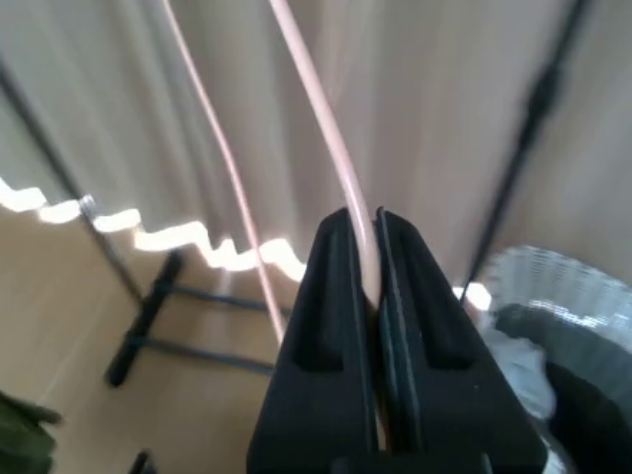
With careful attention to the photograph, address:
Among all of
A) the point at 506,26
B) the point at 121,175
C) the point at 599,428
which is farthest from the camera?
the point at 121,175

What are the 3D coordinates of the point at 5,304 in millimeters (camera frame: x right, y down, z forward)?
(-800, 174, 1215)

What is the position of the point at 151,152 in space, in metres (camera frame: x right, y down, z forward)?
(-0.360, -0.185, 1.038)

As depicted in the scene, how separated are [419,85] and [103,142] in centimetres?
69.0

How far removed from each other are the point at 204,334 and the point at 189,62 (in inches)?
25.07

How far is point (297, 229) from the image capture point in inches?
47.13

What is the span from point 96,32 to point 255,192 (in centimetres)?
45.1

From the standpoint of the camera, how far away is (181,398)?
1.058m

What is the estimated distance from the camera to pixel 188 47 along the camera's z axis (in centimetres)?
78.5

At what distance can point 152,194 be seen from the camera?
1165 millimetres

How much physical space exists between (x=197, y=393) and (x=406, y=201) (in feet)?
2.109

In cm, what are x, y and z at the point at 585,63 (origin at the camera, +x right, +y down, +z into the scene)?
(42.3, -27.2, 71.7)

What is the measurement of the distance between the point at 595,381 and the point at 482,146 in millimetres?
512

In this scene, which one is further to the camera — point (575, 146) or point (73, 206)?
point (73, 206)

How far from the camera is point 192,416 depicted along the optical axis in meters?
1.037

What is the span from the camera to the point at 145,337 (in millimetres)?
1140

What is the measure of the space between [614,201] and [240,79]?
2.495 feet

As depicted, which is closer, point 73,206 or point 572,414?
point 572,414

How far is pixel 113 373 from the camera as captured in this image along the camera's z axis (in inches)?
43.23

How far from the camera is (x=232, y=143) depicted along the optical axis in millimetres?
980

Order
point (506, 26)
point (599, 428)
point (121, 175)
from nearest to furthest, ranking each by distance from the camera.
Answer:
point (506, 26) → point (599, 428) → point (121, 175)

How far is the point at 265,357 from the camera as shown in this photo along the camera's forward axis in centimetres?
110.2

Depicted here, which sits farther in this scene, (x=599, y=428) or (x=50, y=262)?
(x=50, y=262)
